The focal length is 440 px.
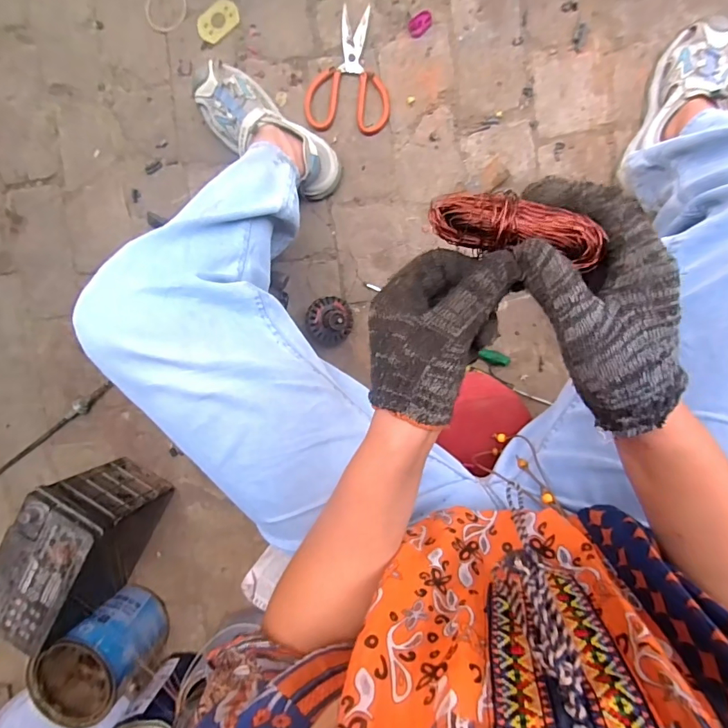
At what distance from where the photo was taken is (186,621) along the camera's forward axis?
2.731 feet

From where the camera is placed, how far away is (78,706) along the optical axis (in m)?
0.754

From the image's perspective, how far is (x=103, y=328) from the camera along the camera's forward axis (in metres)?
0.372

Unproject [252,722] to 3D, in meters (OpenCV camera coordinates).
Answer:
(-0.060, 0.193, 0.233)

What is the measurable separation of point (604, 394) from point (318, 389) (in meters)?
0.267

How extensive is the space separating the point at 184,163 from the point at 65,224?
24.1 centimetres

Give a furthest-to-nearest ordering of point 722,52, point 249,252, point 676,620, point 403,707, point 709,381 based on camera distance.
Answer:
1. point 722,52
2. point 249,252
3. point 709,381
4. point 676,620
5. point 403,707

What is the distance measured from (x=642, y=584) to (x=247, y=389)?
0.335 m

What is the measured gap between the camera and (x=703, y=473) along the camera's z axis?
0.850 ft

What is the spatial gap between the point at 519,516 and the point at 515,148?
0.604 meters

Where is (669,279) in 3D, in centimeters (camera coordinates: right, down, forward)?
(16.2, -4.5, 23.4)

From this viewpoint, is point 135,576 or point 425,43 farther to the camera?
point 135,576

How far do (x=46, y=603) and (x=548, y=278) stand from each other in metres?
0.804

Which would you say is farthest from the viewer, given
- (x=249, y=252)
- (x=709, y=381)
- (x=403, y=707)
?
(x=249, y=252)

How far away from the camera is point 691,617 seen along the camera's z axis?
0.772 feet

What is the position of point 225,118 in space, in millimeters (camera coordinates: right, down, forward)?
(-212, -375, 687)

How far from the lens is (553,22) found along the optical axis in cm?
70.2

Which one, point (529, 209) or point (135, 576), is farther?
point (135, 576)

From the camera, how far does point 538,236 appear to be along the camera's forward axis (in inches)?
9.63

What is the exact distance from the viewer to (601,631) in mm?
257

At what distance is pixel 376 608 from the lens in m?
0.269

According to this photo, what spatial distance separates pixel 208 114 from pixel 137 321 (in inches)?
19.72
